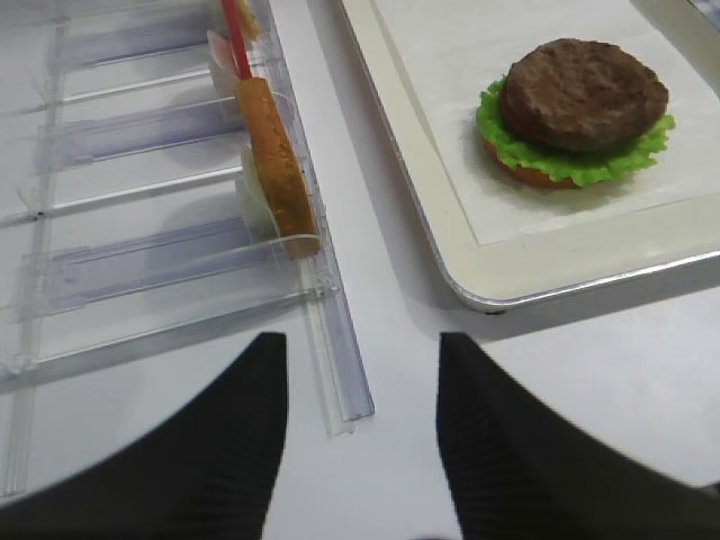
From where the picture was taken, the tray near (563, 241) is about 13.0 inches away.
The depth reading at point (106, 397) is 11.5 inches.
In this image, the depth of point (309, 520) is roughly 10.0 inches.
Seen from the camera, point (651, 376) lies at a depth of 11.2 inches.
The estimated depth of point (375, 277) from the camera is 12.7 inches.
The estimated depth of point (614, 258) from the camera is 12.7 inches.
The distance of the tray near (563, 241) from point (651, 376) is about 3.4 inches.
